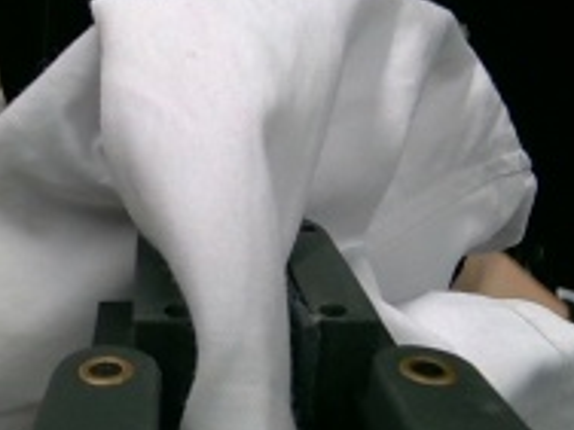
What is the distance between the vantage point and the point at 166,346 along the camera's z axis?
8.1cm

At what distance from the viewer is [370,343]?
8.3 centimetres

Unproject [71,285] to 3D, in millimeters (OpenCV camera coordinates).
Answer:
(-35, 12, 105)

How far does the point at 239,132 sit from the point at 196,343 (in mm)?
28

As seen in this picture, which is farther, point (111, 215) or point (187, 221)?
point (111, 215)

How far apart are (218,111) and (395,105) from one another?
0.167 feet

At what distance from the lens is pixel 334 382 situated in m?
0.083

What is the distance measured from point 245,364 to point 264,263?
13 mm

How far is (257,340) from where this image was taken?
0.081 metres

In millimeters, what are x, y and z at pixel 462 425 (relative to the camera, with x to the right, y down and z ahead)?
(16, 20, 67)

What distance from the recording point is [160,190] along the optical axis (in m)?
0.084

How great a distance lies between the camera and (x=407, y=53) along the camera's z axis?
5.26 inches

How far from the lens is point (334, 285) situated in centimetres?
9.1

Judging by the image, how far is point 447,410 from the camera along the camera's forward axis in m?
0.069

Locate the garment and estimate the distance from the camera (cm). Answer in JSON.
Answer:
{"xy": [242, 169], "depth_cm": 8.7}

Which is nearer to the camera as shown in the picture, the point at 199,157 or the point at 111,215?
the point at 199,157
